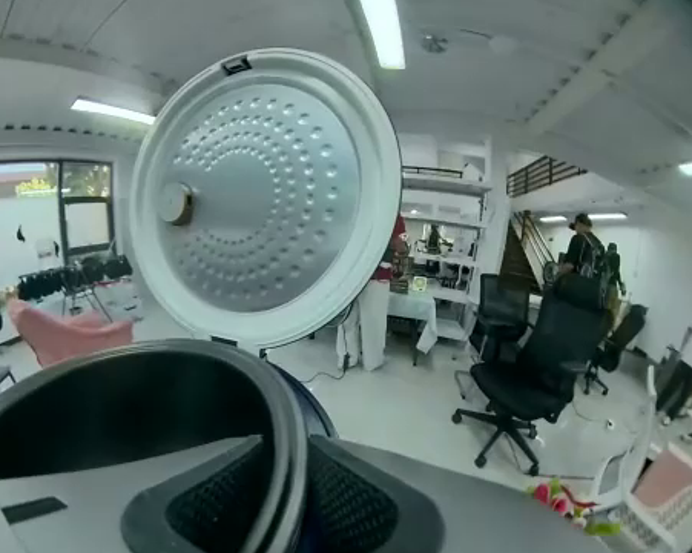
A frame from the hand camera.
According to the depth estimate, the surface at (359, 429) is 1.3 m from the camera.
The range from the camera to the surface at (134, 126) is 2.4 m.
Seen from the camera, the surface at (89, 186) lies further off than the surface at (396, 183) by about 2.1 m.
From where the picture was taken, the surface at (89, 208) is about 2.3 m away.
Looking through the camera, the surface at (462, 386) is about 1.9 m away.
